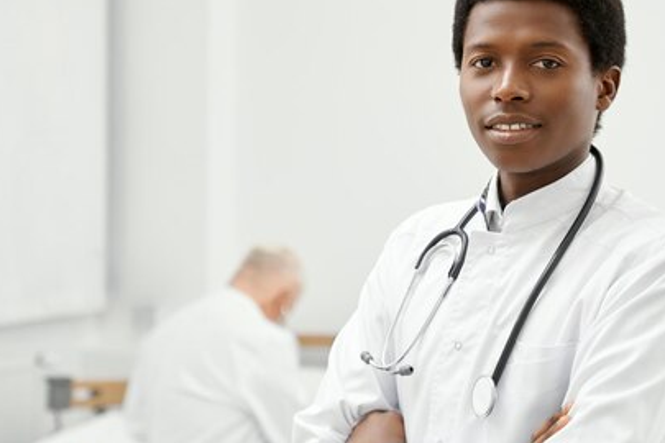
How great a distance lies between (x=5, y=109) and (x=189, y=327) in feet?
3.48

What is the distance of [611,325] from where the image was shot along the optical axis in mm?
886

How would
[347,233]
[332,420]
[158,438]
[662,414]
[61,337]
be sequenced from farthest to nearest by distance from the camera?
[61,337] > [347,233] > [158,438] > [332,420] > [662,414]

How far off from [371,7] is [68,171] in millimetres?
1181

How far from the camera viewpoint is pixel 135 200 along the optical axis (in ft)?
10.9

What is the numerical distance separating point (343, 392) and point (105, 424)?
6.06 feet

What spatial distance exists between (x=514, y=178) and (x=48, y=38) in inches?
92.5

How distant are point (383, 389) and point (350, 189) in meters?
1.59

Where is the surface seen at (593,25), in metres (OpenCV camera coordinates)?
(0.25, -0.18, 0.97)

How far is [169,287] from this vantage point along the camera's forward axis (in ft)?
10.7

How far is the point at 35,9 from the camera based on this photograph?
10.0ft

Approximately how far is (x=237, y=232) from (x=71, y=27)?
802 mm

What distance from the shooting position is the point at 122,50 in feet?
10.9

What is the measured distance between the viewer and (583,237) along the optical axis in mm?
986

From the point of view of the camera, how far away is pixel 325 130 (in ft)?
9.03

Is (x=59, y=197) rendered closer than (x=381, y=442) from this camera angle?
No

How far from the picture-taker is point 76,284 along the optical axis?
3.24 m

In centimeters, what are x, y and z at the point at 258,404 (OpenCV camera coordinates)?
(-16, 40, 229)

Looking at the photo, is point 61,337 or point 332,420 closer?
point 332,420

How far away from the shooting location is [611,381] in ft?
2.82

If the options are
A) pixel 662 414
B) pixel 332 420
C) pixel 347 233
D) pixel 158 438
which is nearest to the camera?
pixel 662 414

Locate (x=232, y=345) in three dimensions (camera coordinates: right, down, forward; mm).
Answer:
(-221, 274, 2290)

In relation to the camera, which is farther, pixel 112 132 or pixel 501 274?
pixel 112 132
